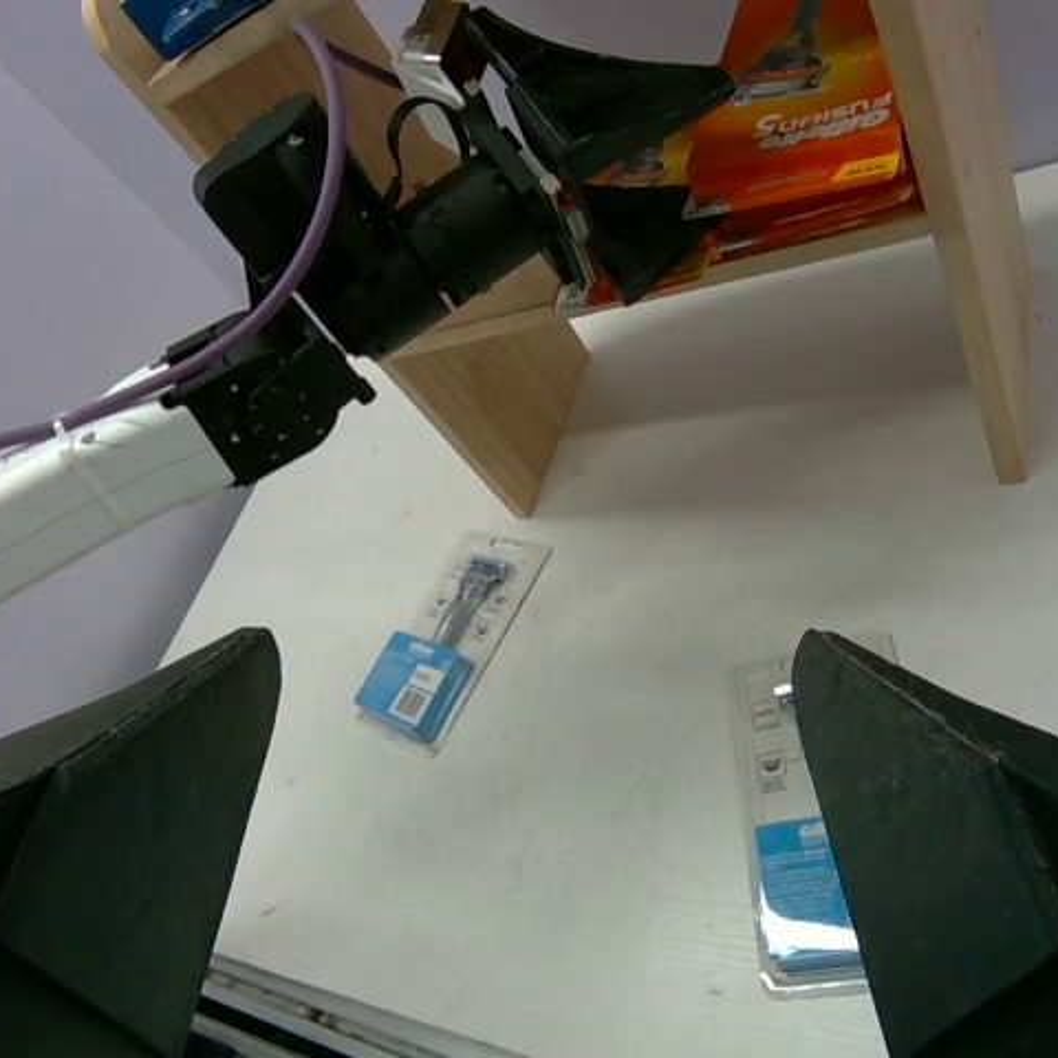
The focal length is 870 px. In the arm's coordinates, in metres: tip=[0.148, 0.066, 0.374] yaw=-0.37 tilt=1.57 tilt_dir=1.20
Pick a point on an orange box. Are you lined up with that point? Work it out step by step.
Orange box: at (812, 126)
Going straight down, the gripper lands at: (960, 1017)
Offset right in the picture: about 0.081 m (measured in the arm's xy plane; from this camera angle, the point appears left of the landing spot)
Offset up in the picture: about 0.323 m
Picture right, in the arm's axes = (cos(yaw), sin(yaw)) = (cos(-0.37), sin(-0.37)) = (0.932, -0.362)
Picture up, in the arm's axes = (-sin(yaw), cos(yaw)) = (0.362, 0.932)
Move = offset right * picture right + offset up * picture up = 0.081 * (0.932, -0.362) + 0.323 * (0.362, 0.932) = (0.192, 0.272) m
Goal = tip + move = (0.148, 0.066) + (0.192, 0.272) = (0.340, 0.338) m
Distance to move = sqrt(0.192^2 + 0.272^2) = 0.333 m
Lined up (within 0.02 m)? 0.333 >= 0.02, so no
